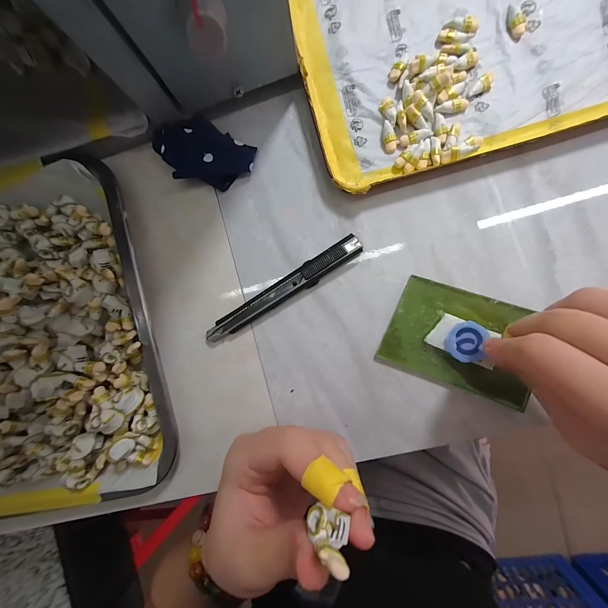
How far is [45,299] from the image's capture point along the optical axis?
19.7 cm

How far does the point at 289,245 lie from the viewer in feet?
0.64

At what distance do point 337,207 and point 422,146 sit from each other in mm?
68

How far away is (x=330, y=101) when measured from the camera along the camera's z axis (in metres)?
0.19

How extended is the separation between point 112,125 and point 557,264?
330 millimetres

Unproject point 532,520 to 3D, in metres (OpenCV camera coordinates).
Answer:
(0.782, 0.740, 0.872)

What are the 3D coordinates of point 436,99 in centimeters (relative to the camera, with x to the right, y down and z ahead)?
(9.3, -14.3, 17.9)

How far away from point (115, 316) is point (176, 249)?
67 mm

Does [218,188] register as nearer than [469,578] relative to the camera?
Yes

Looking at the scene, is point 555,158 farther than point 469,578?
No

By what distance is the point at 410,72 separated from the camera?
17.4 cm

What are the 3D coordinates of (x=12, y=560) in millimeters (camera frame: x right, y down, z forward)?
(-573, 506, 502)

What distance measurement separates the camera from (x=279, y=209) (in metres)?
0.20

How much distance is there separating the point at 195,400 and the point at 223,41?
23.0cm

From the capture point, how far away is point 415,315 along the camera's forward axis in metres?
0.18

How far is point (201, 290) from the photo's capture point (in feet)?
0.68

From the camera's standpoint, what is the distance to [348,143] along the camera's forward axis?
0.19 m

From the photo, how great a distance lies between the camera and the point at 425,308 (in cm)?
18.3

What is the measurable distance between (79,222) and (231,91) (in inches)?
5.81

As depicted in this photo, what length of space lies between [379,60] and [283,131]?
83 millimetres
